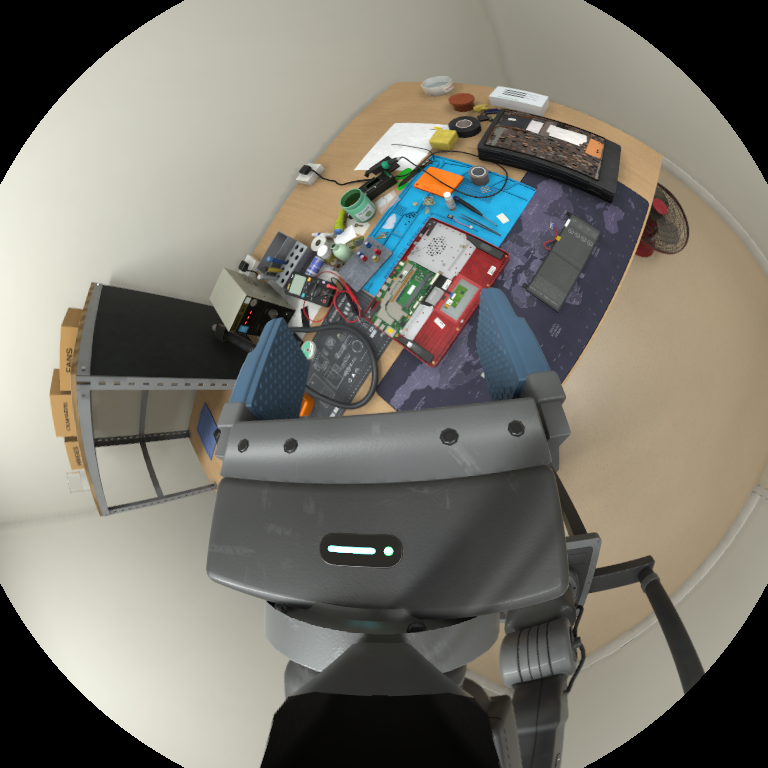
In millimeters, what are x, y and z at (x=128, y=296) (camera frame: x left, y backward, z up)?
(770, -482, 264)

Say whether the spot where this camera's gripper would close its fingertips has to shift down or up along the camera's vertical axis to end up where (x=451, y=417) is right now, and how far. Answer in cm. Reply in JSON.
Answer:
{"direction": "down", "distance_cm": 3.6}

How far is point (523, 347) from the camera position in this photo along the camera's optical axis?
0.268 feet

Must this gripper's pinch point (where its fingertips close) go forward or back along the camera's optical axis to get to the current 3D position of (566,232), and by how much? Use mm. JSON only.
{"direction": "forward", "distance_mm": 261}

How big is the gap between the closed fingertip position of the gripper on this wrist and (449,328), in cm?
40.8

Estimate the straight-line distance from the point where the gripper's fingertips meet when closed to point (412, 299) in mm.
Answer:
436

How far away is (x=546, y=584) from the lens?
36mm

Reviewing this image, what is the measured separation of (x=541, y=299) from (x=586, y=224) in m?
0.228

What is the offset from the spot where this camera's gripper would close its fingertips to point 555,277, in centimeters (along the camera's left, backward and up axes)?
(-34.1, -28.2, 18.4)

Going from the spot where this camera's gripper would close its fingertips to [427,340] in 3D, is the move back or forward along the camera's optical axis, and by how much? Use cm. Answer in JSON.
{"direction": "forward", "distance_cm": 39.7}

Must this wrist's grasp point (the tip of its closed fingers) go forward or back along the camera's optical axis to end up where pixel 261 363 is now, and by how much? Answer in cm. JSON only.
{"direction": "back", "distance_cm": 2.6}

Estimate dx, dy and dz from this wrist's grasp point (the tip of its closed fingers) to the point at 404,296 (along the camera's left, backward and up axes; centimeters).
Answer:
(-4.5, -41.6, 16.3)

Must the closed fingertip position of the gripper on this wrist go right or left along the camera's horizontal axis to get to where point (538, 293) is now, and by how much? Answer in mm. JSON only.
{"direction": "right", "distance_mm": 303}

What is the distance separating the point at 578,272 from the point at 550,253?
70mm

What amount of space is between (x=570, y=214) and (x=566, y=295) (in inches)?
8.07

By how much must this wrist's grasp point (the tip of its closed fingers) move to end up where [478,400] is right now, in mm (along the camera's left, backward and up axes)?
(-186, -361, -60)

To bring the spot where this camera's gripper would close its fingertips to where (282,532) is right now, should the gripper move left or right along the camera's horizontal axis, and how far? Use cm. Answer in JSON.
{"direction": "left", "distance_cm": 2.5}

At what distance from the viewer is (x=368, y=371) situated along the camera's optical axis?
59.5 cm

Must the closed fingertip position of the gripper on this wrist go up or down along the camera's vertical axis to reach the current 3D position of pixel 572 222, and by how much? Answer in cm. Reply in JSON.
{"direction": "up", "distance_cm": 31.9}

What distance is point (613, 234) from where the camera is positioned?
341 mm
